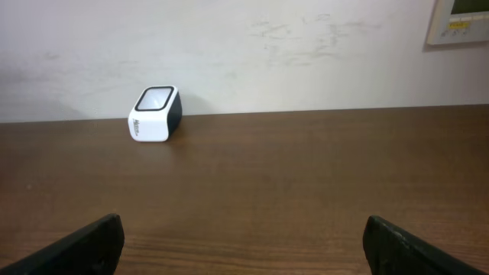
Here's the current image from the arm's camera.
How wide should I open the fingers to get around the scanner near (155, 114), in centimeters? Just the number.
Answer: 11.6
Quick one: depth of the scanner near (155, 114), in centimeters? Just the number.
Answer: 51.7
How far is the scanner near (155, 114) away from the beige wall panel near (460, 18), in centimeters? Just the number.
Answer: 63.2
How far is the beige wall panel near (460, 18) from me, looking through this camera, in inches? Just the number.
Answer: 18.8
